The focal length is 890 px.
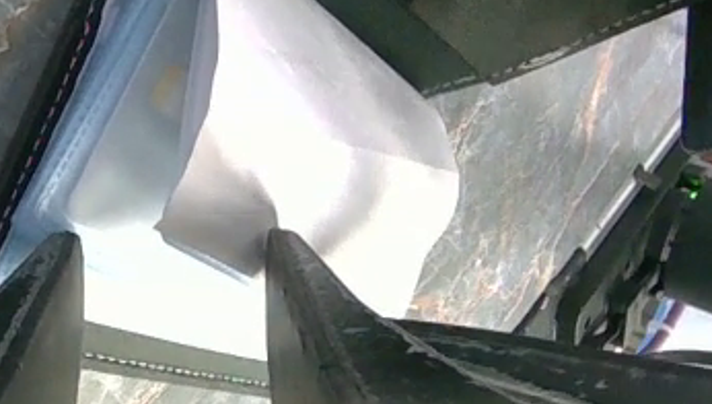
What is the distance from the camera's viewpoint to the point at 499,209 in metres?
0.32

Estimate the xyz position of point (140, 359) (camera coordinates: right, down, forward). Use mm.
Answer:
(-45, 33, 185)

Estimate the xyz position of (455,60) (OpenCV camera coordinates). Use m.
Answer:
(0.021, -0.032, 0.206)

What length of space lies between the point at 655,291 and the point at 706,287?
0.081ft

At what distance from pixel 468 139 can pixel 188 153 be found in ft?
0.54

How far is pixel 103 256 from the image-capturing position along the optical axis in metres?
0.15

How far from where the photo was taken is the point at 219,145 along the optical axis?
129 millimetres

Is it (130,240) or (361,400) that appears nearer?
(361,400)

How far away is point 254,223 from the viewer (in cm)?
14.3

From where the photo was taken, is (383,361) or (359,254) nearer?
(383,361)

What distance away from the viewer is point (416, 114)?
193mm

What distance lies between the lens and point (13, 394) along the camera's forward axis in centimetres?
8.3

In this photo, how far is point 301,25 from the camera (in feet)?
0.51

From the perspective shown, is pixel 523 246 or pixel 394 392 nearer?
pixel 394 392

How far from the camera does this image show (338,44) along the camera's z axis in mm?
168

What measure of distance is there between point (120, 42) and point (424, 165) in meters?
0.07

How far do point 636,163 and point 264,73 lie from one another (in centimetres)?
32.5

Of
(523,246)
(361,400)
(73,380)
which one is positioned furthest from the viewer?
(523,246)

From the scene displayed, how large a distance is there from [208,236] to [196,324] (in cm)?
5.3

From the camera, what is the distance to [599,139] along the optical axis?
0.38 m

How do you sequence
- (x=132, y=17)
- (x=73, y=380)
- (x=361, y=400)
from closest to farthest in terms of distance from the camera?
(x=361, y=400), (x=73, y=380), (x=132, y=17)

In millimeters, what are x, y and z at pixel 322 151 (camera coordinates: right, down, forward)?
(-6, -8, 151)

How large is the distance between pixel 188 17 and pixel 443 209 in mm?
80
